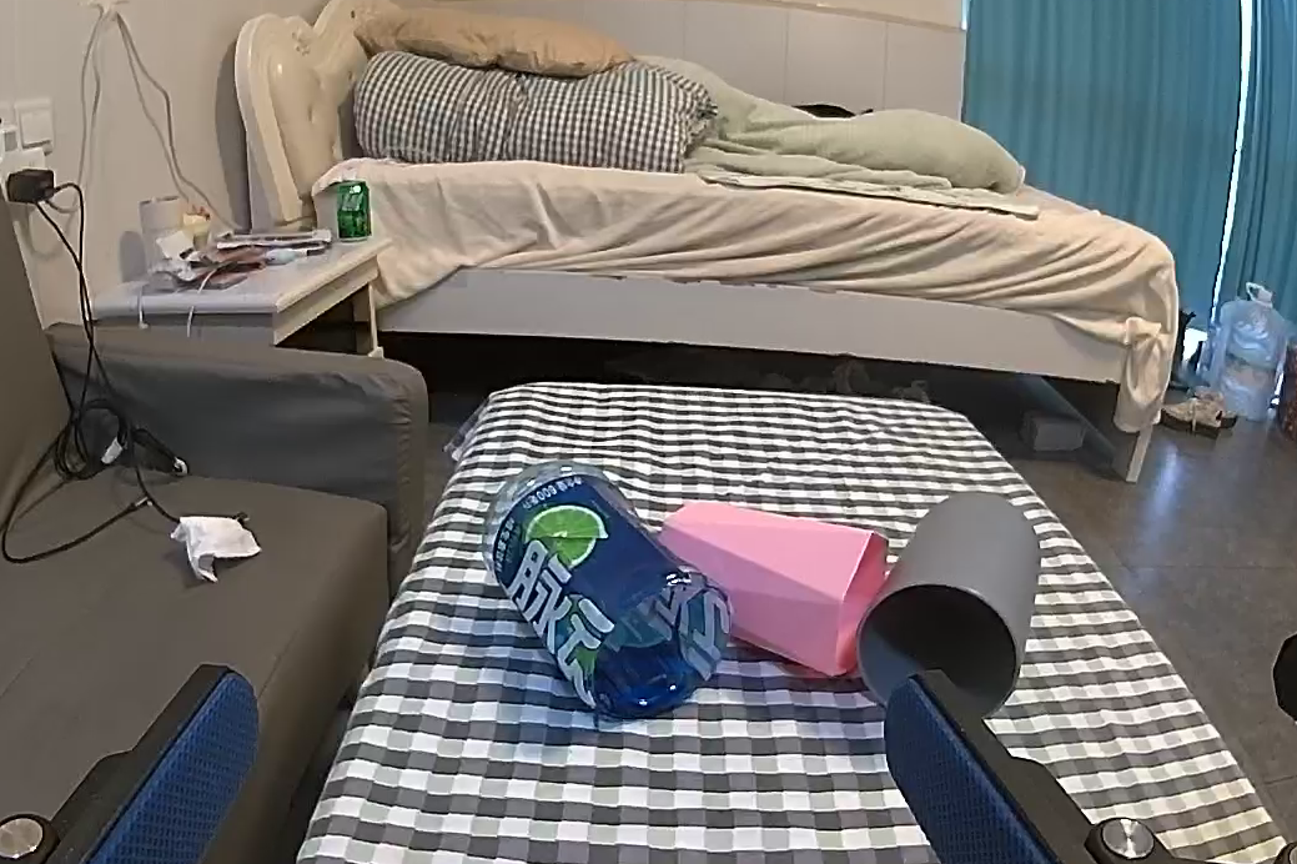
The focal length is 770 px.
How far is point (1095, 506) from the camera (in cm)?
144.5
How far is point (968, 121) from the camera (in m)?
2.55
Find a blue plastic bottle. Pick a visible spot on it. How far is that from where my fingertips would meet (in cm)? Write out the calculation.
Where the fingertips would meet: at (566, 656), depth ≈ 13.1 cm
Blue plastic bottle: at (634, 624), depth ≈ 26.9 cm
Forward = object depth - fingertip depth = 26.9 - 13.1 = 13.8 cm
Right of the fingertips ≈ 2.4 cm
Down from the fingertips ≈ 2.5 cm
Total distance = √(forward² + right² + down²) = √(13.8² + 2.4² + 2.5²) = 14.2 cm
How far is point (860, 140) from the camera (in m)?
1.84
